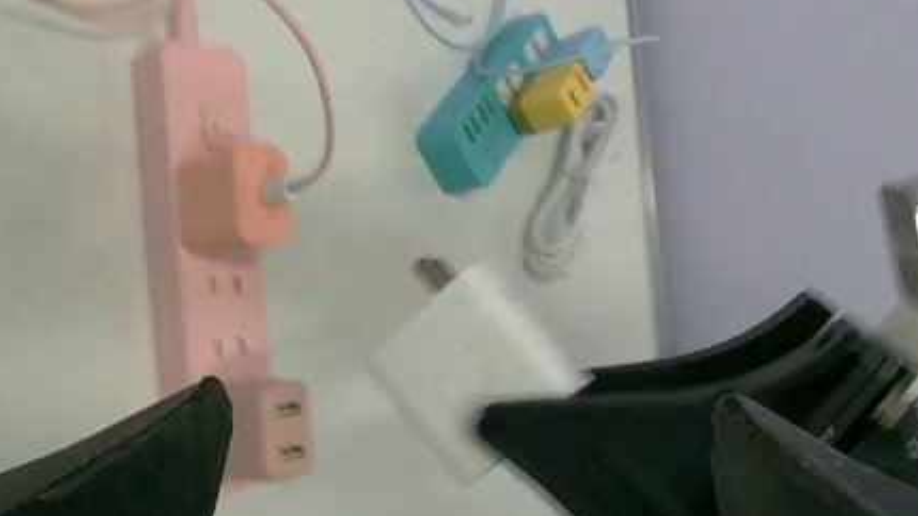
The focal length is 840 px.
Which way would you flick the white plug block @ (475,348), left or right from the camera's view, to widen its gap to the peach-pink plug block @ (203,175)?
Right.
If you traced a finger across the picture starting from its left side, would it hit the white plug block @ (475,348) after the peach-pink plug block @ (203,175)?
Yes.
